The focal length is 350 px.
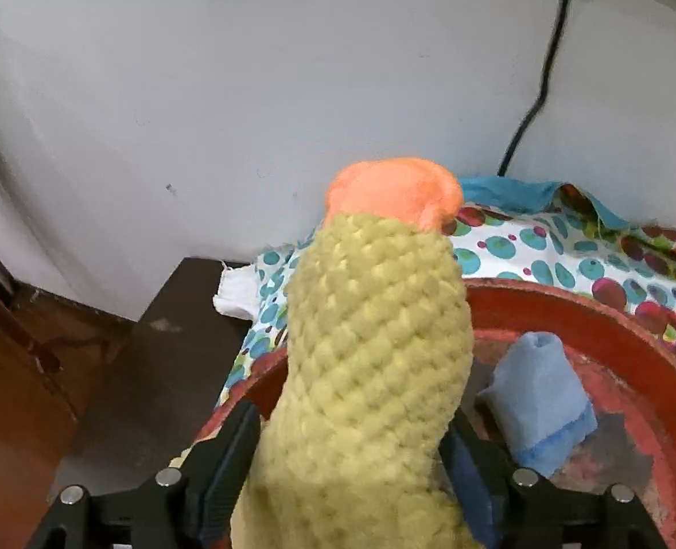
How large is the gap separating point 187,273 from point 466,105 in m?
0.47

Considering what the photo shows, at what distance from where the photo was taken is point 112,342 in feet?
3.36

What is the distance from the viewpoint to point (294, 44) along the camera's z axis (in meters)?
0.27

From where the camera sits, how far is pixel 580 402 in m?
0.14

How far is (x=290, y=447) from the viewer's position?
3.52 inches

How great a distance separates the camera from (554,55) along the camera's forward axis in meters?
0.20

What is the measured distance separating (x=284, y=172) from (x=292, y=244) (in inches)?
4.45

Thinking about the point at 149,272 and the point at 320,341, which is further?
the point at 149,272

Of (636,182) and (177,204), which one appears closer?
(636,182)

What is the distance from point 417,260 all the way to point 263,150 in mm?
322

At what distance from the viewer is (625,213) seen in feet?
0.85

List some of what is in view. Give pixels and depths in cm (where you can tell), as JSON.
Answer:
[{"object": "round red tray", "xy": [640, 330], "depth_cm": 15.4}, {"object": "folded blue cloth", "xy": [536, 404], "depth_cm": 13.9}, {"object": "orange beak", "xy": [392, 191]}]

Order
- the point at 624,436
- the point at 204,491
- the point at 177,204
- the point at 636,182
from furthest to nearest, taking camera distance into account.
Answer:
the point at 177,204 → the point at 636,182 → the point at 624,436 → the point at 204,491

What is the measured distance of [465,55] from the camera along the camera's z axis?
0.766 feet

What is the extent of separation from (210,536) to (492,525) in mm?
63

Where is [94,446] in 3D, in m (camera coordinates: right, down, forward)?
(-0.322, 0.214, 0.336)

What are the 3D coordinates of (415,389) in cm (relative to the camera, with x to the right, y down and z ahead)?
(2.1, 3.1, 9.0)

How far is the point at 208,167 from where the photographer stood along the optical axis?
420mm
